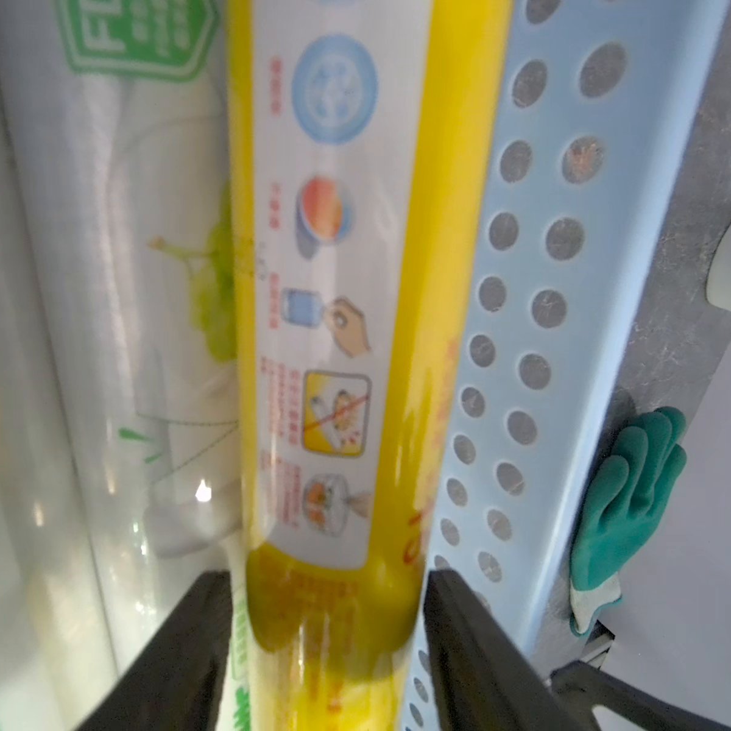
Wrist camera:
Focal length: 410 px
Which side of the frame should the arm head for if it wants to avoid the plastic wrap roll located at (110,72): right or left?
Right
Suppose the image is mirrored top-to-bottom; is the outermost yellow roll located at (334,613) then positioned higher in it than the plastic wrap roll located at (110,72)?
Yes
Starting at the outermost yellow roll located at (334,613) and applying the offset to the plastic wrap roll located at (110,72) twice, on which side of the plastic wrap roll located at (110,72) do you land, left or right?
Left
